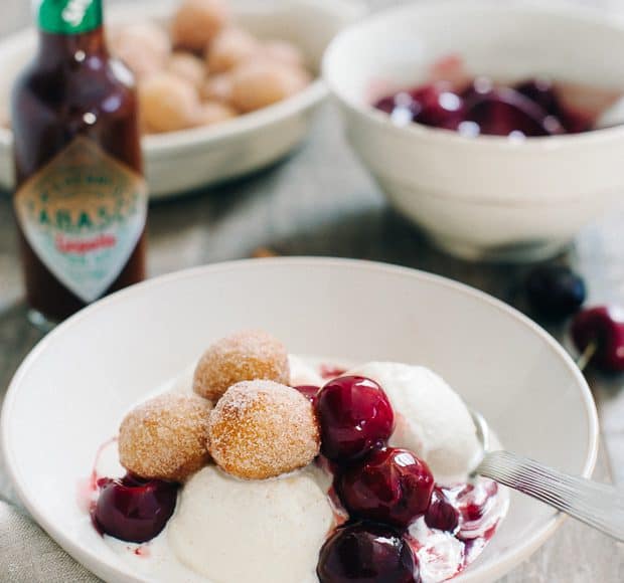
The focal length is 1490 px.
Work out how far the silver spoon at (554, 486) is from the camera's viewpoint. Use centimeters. 41.6cm
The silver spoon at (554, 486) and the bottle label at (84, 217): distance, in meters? 0.208m
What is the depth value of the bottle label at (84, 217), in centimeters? 53.5cm
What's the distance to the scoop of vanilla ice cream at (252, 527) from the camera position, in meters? 0.418m
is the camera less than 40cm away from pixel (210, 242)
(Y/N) N
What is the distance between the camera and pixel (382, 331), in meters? 0.524m
